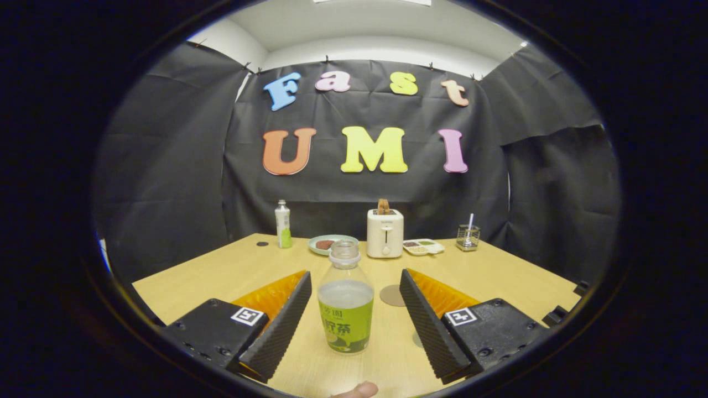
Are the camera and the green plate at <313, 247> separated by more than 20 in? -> Yes
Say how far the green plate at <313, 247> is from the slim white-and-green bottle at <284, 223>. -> 6.1 in
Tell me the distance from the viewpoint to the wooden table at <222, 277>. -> 12.3 in
